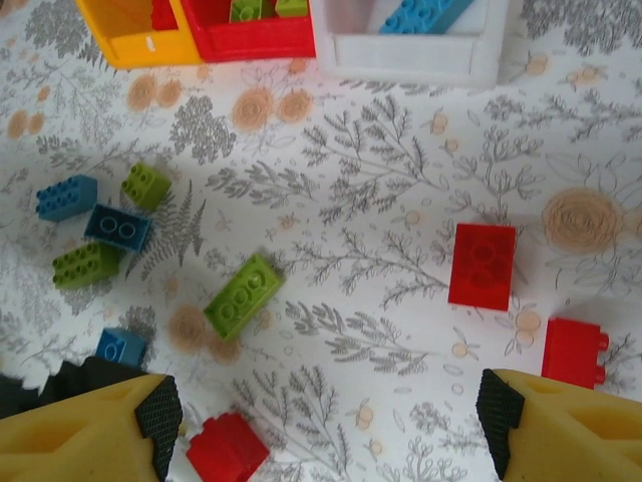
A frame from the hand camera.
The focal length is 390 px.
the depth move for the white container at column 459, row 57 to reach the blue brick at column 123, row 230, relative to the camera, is farther
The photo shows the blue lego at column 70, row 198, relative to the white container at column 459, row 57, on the left.
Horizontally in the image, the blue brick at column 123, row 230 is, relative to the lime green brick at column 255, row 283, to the left.
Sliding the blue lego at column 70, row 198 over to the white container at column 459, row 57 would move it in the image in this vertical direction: up.
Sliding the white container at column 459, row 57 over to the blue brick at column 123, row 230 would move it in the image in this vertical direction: down.
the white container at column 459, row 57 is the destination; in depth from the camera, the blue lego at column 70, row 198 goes closer
